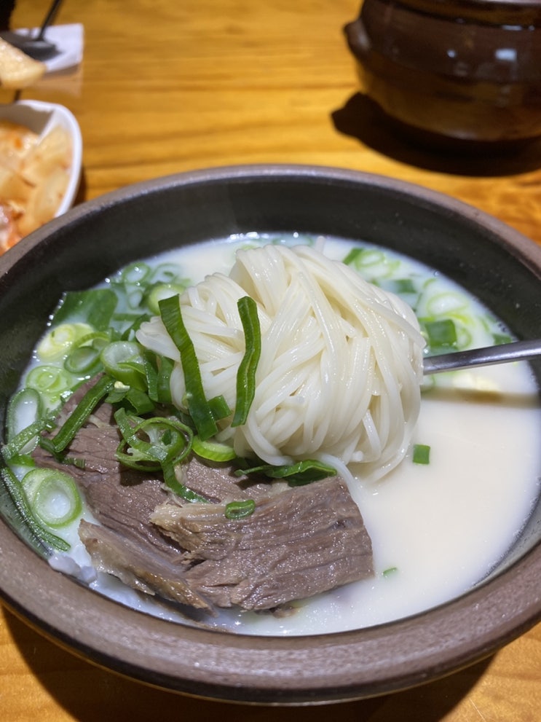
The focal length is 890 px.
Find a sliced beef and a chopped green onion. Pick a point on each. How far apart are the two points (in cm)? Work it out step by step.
Sliced beef: at (204, 532), depth ≈ 25.1 cm
Chopped green onion: at (188, 367), depth ≈ 26.8 cm
Offset in the image plane ≈ 4.7 cm
Depth offset = 26.8 − 25.1 = 1.7 cm
Straight-line distance = √(offset in the image plane² + depth offset²) = √(4.7² + 1.7²) = 5.0 cm
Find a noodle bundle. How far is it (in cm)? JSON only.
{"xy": [306, 361], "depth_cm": 27.4}
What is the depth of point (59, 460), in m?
0.275
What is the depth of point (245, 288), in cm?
29.5
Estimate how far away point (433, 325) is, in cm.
32.7
